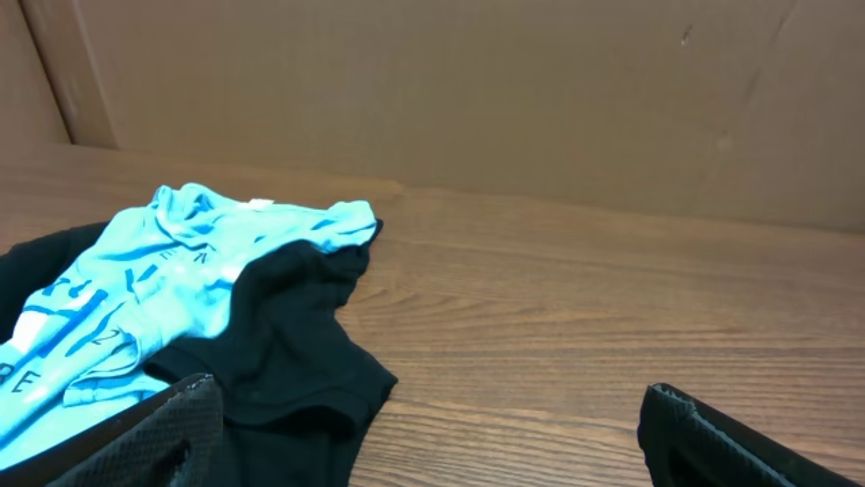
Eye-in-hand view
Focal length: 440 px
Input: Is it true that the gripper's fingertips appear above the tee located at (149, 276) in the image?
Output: No
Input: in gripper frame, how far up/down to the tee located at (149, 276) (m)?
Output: Down 0.098m
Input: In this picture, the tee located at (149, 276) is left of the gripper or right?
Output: Left
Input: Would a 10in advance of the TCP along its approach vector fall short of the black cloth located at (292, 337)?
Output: No
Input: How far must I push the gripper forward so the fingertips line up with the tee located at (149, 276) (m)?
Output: About 0.220m
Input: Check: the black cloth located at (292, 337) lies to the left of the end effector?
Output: Yes
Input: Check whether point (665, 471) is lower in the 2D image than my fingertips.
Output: Yes
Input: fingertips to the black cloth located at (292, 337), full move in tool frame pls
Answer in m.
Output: Left 0.099m, down 0.122m, forward 0.177m
